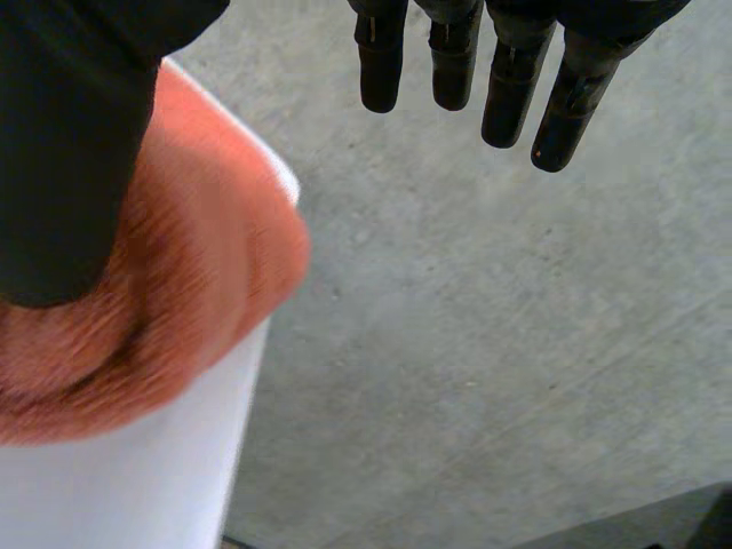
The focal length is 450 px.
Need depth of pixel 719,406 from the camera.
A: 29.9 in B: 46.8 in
A
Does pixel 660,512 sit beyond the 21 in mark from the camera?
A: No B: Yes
B
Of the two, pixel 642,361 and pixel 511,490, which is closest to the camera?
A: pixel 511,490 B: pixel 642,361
B
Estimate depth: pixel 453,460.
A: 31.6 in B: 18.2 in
A
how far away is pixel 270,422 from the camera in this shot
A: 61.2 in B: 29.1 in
B
